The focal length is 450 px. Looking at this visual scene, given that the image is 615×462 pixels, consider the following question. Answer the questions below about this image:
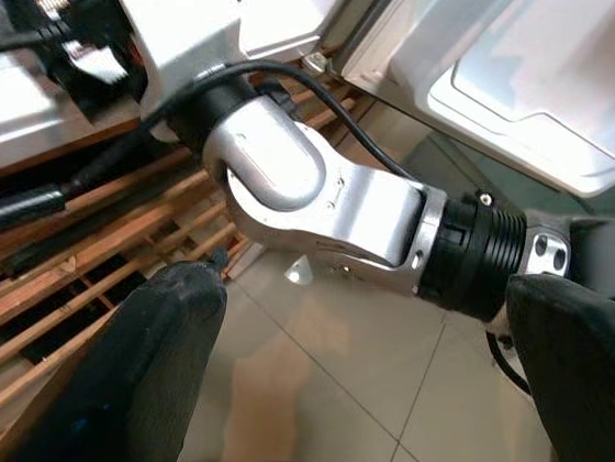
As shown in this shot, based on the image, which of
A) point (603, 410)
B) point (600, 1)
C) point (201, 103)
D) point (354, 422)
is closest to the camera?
point (603, 410)

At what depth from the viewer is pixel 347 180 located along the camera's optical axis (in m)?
0.21

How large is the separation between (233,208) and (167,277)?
13.5 centimetres

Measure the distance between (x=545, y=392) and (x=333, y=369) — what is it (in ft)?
3.03

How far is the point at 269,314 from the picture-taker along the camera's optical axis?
95.8 centimetres

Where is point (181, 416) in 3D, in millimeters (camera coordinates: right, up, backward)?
(-22, -33, -79)

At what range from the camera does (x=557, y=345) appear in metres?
0.08

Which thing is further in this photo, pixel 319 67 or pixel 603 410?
pixel 319 67

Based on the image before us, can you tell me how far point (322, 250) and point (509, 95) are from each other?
0.35 m

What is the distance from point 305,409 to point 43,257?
0.75 m

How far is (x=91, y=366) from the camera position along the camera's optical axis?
0.205ft

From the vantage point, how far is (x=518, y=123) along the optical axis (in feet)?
1.56

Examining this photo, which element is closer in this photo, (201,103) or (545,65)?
(201,103)

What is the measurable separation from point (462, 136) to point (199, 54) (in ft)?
1.20

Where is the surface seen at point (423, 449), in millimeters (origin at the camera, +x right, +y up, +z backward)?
(259, -488, -982)

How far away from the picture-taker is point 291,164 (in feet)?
0.68

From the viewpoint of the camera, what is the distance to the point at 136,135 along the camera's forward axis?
219mm

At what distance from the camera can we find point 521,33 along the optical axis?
17.05 inches

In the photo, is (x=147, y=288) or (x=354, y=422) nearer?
(x=147, y=288)

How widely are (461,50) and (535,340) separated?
34.5 cm

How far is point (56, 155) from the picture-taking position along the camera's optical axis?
24.2 cm

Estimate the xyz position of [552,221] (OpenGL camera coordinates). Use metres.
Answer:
(0.118, 0.004, -0.210)

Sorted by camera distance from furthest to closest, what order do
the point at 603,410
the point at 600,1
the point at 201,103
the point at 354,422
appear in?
the point at 354,422
the point at 600,1
the point at 201,103
the point at 603,410
